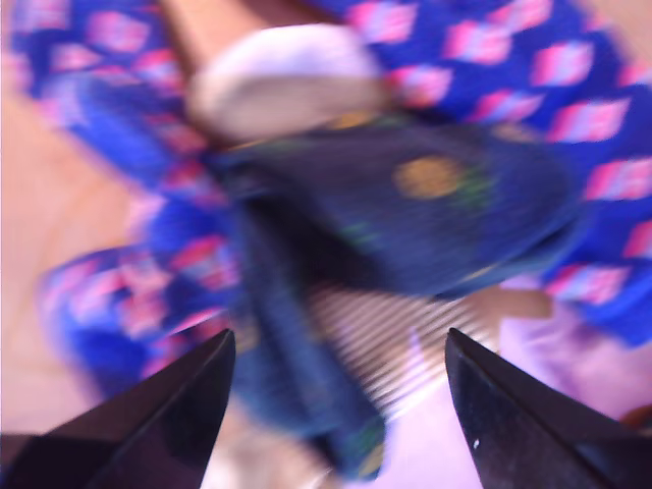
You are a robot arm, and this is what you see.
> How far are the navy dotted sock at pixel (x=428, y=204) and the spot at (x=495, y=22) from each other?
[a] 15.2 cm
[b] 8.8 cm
b
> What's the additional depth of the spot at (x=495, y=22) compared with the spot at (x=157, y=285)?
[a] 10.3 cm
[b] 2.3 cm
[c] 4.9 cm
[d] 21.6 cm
b
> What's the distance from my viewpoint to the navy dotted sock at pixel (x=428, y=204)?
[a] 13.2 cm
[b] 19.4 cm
a
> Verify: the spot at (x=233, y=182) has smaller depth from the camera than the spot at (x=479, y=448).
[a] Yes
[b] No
b
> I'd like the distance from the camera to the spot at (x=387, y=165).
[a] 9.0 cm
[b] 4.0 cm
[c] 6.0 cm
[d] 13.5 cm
d
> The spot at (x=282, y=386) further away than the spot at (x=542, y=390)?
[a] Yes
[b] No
a
